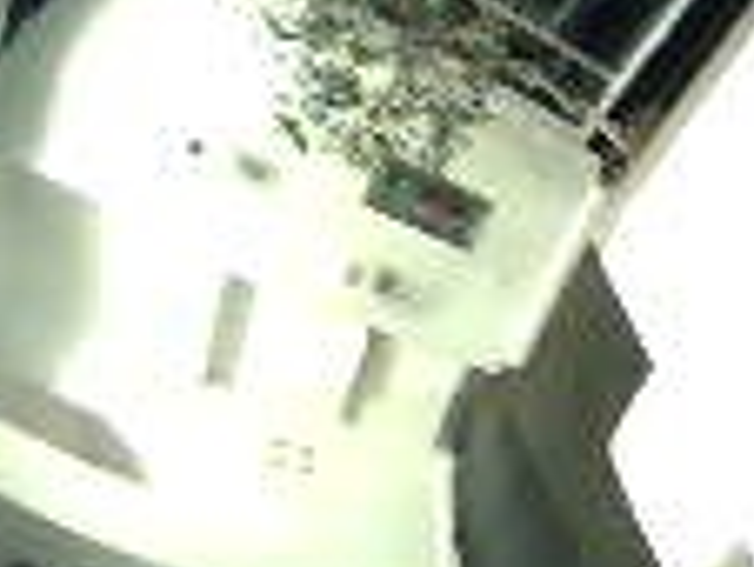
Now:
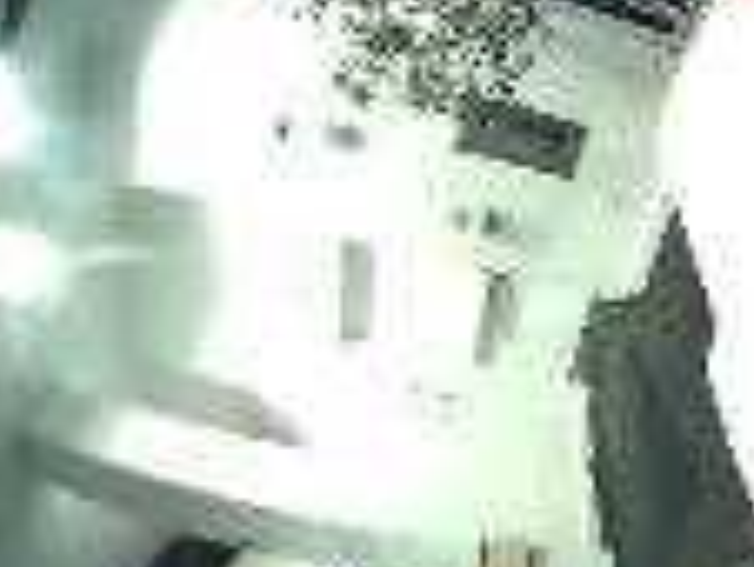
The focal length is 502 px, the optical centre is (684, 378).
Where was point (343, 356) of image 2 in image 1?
[204, 396]
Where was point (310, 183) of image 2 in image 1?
[209, 207]
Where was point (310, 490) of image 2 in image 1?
[159, 532]
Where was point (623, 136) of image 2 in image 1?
[527, 218]
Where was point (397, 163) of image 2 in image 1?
[300, 204]
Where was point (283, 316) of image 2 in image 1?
[151, 343]
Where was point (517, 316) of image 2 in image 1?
[389, 378]
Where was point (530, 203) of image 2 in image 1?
[423, 267]
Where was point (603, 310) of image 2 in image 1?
[477, 381]
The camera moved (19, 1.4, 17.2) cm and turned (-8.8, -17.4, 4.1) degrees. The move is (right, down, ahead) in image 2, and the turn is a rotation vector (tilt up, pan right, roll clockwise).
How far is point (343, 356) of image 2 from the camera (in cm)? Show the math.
Match in image 1: (204, 396)
Lens distortion: too large to triangulate
Estimated depth: about 351.2 cm
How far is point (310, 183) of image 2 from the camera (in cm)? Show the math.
Match in image 1: (209, 207)
Lens distortion: too large to triangulate
Estimated depth: about 257.3 cm
